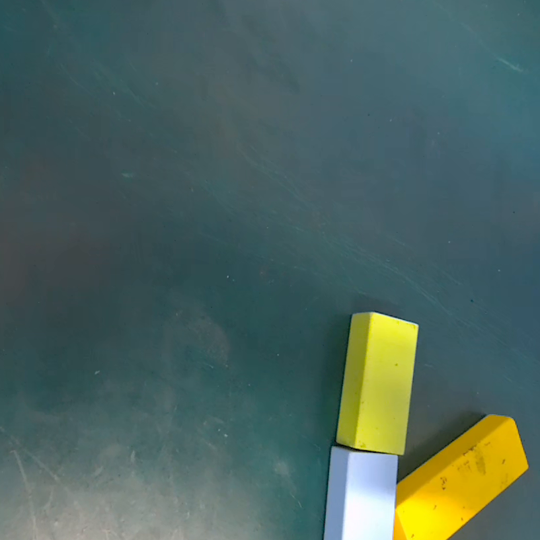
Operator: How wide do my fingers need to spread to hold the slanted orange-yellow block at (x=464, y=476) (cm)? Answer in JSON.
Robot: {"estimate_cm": 3.5}
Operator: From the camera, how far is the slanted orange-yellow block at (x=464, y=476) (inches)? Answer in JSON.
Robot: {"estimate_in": 8.9}
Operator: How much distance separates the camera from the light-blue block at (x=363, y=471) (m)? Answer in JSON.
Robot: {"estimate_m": 0.199}
